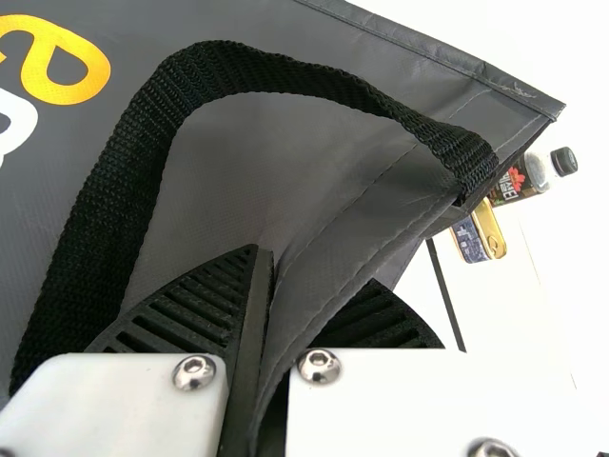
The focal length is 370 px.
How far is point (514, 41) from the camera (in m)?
0.573
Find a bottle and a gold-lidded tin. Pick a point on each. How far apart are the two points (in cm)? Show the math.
Bottle: at (536, 171), depth: about 51.8 cm
Gold-lidded tin: at (477, 235), depth: about 54.1 cm
Difference across the image: about 11.6 cm
Depth difference = 54.1 - 51.8 = 2.3 cm
Total distance = sqrt(difference across the image^2 + depth difference^2) = sqrt(11.6^2 + 2.3^2) = 11.8 cm
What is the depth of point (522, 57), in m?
0.631
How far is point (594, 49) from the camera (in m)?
0.602
